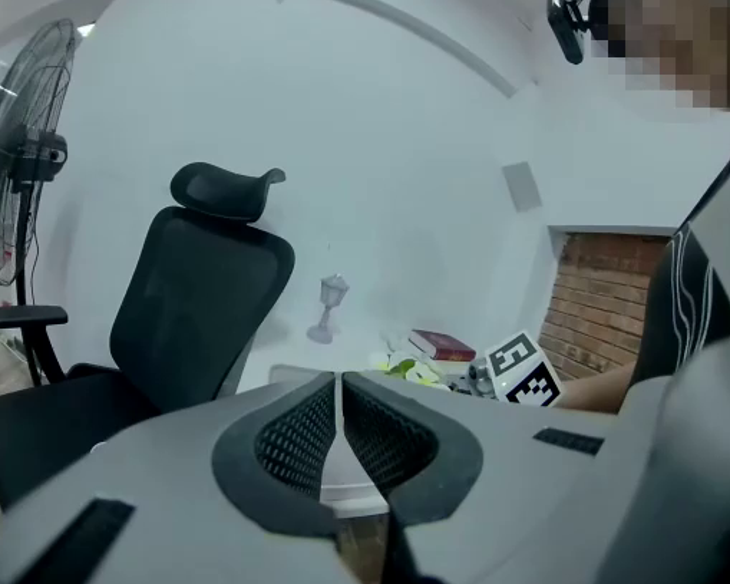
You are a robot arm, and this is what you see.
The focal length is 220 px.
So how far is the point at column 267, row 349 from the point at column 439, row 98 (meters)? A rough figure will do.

about 1.10 meters

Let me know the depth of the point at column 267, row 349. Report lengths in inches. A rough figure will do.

about 17 inches

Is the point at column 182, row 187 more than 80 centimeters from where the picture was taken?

nope

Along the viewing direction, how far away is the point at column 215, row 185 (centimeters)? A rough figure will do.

about 42 centimeters

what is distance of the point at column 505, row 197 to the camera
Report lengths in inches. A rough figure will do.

about 35 inches

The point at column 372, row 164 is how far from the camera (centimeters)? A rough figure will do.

about 67 centimeters

